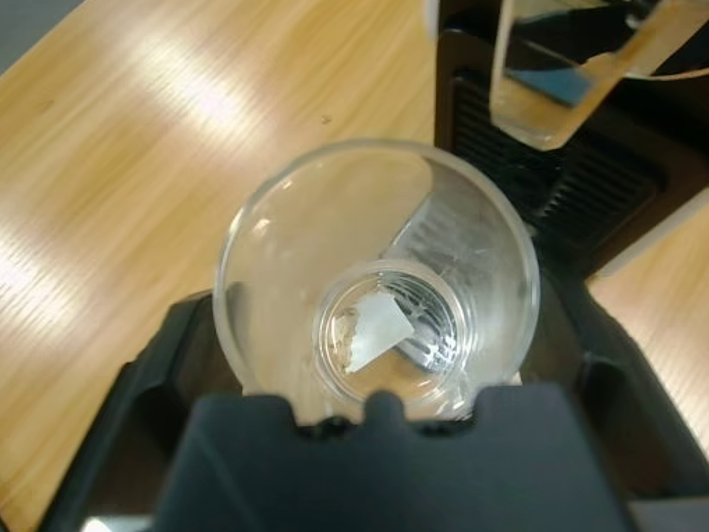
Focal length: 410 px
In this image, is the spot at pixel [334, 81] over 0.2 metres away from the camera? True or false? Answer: true
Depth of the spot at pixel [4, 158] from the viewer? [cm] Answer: approximately 29.5 centimetres
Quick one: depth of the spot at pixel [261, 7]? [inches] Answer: approximately 12.5 inches
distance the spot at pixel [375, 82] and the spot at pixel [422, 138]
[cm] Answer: approximately 5.2 centimetres
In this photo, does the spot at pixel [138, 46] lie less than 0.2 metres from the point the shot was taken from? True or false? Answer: false
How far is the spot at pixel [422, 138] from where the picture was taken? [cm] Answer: approximately 26.1 centimetres
